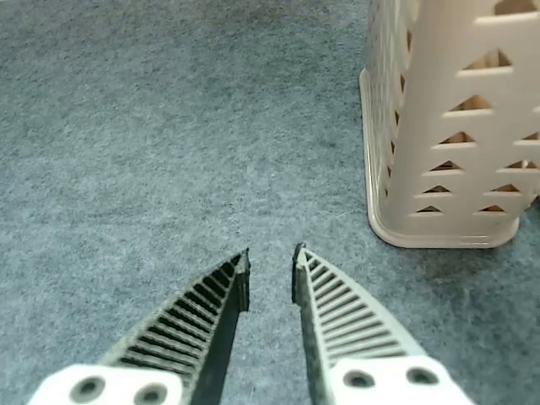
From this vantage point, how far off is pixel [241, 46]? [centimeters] 30.6
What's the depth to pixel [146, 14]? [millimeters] 354
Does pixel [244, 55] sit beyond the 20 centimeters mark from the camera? yes
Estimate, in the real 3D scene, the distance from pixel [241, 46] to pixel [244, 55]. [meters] 0.012
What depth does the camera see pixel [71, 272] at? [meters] 0.216
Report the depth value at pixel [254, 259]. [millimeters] 203
